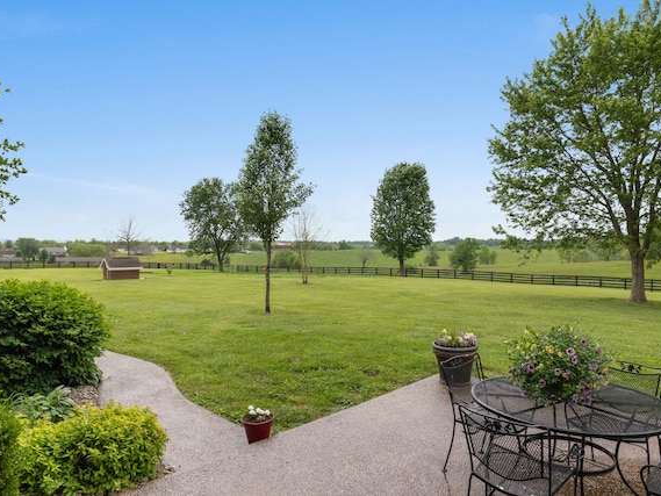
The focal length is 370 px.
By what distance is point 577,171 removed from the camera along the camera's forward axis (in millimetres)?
18015

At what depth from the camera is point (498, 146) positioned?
19.9m

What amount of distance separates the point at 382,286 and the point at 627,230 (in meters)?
14.3

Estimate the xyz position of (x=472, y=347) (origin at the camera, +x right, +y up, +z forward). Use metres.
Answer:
(2.36, -1.66, 6.02)

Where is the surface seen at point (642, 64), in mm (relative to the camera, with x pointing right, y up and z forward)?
(13935, 8181, 15935)

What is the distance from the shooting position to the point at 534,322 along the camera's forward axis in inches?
491

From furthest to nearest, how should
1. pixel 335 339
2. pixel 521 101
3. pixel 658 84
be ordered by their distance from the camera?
pixel 521 101, pixel 658 84, pixel 335 339

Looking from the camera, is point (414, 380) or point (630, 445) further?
point (414, 380)

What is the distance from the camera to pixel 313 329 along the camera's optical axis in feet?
36.3

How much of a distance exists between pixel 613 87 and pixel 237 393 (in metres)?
21.2

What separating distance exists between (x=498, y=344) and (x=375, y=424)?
584cm

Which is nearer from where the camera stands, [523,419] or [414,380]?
[523,419]

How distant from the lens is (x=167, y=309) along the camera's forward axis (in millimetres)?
15046

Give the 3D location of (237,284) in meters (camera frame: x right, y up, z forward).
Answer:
(-6.98, -2.71, 27.90)

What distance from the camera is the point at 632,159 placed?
16.1 metres

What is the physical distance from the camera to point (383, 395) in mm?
5871

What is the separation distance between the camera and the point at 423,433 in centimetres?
448

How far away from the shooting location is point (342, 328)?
1125 cm

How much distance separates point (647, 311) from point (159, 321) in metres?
19.1

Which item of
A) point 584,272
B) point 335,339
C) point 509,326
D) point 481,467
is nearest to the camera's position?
point 481,467

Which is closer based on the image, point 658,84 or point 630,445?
point 630,445

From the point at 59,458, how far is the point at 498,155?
21548 millimetres

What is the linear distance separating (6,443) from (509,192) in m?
21.2
